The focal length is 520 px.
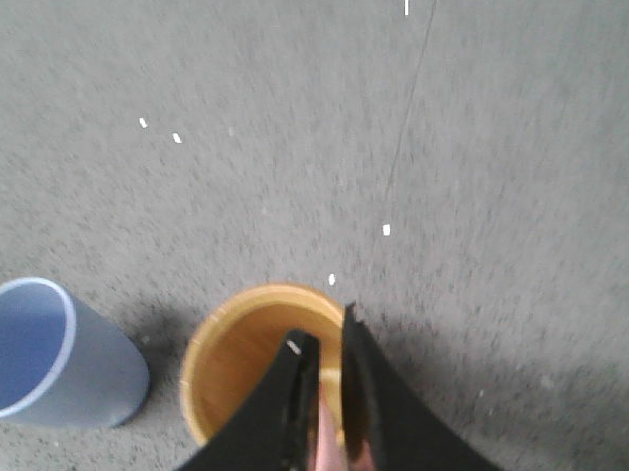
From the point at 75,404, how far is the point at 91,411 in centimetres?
2.1

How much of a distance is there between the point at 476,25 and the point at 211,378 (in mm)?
388

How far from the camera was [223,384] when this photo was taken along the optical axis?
251 mm

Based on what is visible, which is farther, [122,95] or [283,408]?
[122,95]

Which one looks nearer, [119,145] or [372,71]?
[372,71]

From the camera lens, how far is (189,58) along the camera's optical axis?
0.541 metres

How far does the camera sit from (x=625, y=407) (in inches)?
11.73

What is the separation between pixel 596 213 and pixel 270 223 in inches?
9.24

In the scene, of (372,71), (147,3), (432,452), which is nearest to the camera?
(432,452)

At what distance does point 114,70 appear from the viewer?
561 mm

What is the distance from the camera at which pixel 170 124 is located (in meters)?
0.501

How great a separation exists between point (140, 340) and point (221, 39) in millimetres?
318

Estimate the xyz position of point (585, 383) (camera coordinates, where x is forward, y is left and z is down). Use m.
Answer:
(0.309, -0.158, 0.086)

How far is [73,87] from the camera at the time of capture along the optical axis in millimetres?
564

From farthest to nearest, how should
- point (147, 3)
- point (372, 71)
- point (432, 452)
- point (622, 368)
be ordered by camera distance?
point (147, 3), point (372, 71), point (622, 368), point (432, 452)

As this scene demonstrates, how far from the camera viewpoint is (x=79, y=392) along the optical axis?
0.297 meters

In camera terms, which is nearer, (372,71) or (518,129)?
(518,129)

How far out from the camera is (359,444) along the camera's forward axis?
7.1 centimetres

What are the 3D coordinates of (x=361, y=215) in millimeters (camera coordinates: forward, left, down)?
(401, -36, -15)

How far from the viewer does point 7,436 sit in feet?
1.262

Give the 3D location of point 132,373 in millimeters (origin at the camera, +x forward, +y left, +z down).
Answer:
(346, 118, 89)

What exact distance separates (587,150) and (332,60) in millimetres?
235

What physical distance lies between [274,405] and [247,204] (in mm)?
358
